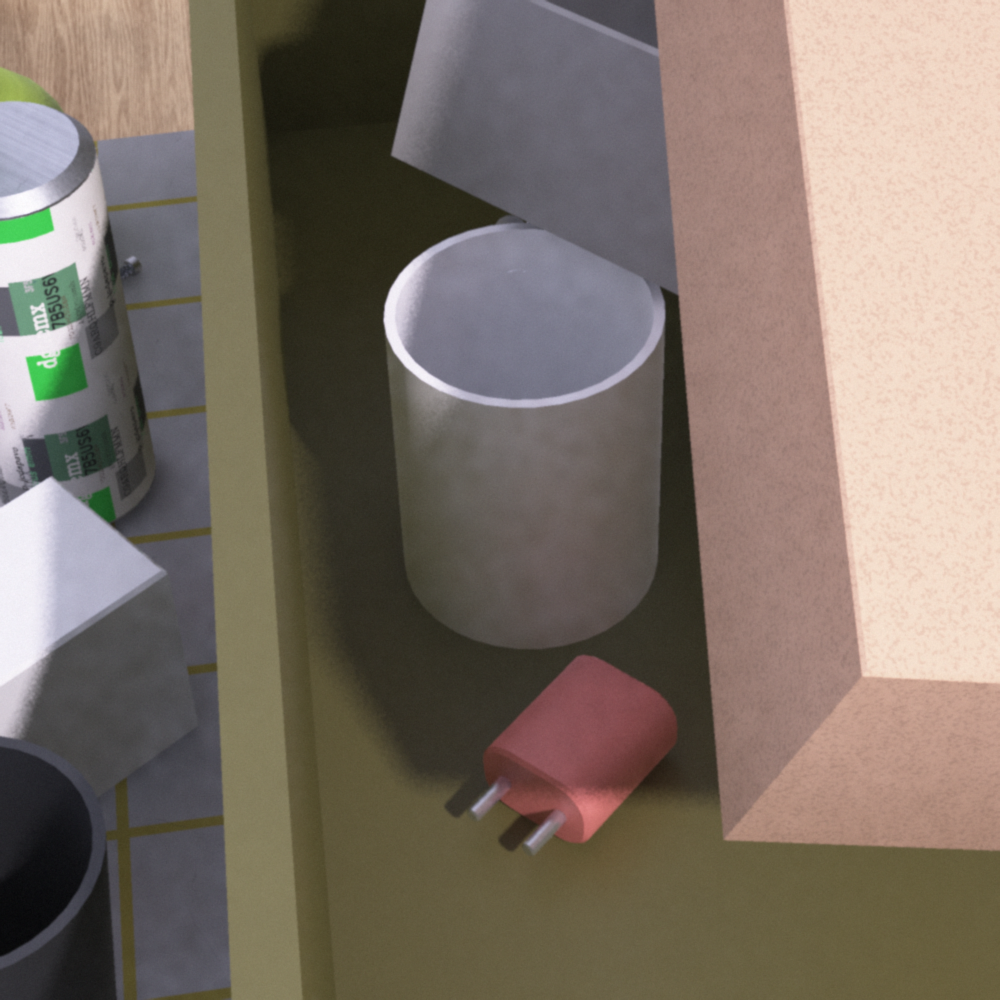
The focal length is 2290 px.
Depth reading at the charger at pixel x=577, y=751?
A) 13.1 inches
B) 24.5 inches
B
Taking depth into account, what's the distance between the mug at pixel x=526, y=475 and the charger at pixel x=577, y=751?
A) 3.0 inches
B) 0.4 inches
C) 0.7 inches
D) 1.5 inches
A
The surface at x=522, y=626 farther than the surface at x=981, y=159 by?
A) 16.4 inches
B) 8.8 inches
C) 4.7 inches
B
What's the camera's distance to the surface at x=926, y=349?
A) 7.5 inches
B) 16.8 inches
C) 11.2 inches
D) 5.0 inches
B
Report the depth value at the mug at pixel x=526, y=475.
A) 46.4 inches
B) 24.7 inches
B
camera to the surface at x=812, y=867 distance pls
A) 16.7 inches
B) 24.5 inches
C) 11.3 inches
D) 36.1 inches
B
